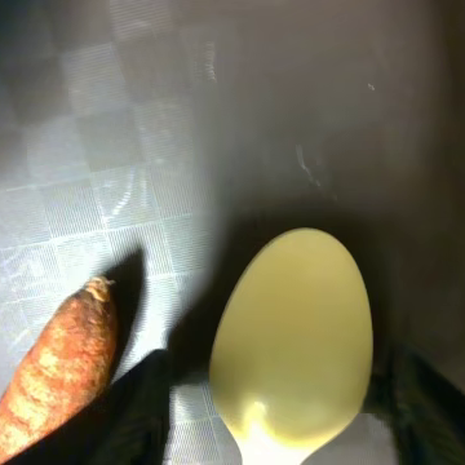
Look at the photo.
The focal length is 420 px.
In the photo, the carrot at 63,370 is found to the left of the gripper.
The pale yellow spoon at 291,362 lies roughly 2 cm from the fingertips.
